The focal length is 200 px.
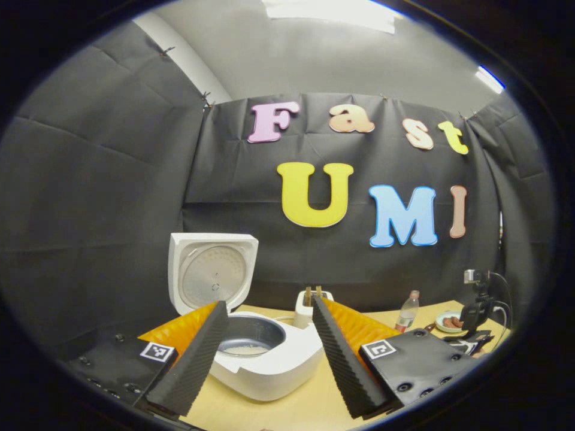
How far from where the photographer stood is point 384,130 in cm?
88.4

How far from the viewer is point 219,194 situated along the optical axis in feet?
3.123

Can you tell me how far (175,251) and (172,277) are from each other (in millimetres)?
76

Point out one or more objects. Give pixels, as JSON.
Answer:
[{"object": "white rice cooker", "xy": [269, 365]}]

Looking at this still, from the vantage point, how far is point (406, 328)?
45.2 centimetres

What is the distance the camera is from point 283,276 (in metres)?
0.860

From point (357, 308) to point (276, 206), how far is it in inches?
27.56

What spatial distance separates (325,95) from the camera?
986mm

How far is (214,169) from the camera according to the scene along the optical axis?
0.994 m

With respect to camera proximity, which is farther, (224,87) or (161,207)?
(224,87)

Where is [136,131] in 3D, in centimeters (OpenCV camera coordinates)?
(-65.1, -43.3, 56.4)

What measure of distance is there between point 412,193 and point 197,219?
1.131 m

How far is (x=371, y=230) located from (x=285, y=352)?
0.712 metres

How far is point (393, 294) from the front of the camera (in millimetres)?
760

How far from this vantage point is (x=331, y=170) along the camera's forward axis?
2.853 ft

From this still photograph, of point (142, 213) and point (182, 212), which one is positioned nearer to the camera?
point (142, 213)

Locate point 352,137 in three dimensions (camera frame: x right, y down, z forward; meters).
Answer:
(0.354, -0.471, 0.902)

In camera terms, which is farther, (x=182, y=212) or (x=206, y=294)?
(x=182, y=212)
